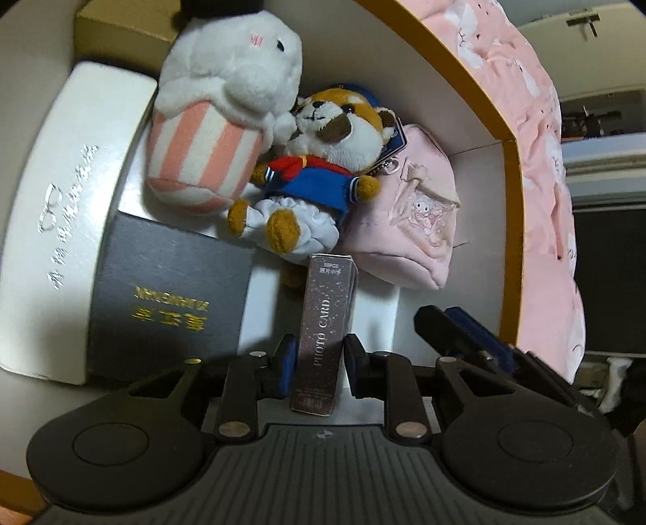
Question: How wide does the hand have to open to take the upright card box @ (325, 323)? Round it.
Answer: 2 centimetres

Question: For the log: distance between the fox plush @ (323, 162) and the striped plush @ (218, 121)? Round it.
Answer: 7 centimetres

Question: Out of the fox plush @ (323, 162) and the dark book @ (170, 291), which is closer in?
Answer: The dark book

